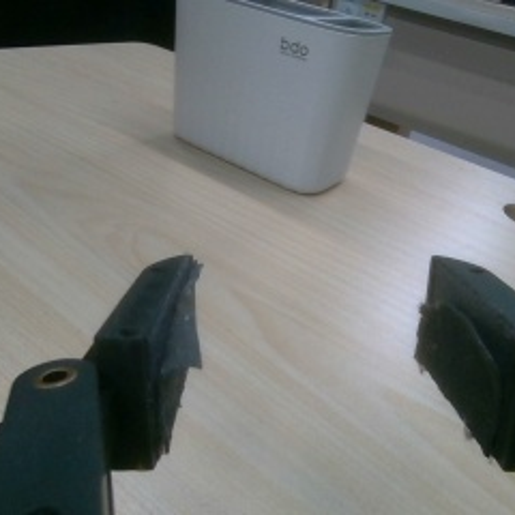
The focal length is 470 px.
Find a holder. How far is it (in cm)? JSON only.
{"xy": [275, 91], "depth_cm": 30.6}
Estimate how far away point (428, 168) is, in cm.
42.4
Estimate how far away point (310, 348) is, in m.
0.213
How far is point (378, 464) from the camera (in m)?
0.172
